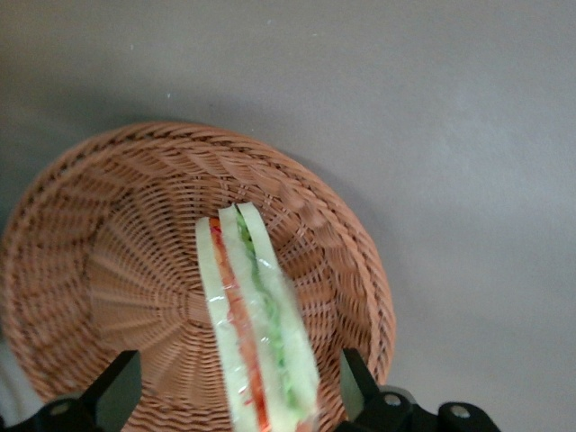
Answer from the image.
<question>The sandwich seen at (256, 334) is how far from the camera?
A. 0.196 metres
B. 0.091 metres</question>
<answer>A.</answer>
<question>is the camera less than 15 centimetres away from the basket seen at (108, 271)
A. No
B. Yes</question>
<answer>A.</answer>
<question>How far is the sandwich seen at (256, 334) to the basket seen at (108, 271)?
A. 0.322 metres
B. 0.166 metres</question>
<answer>B.</answer>
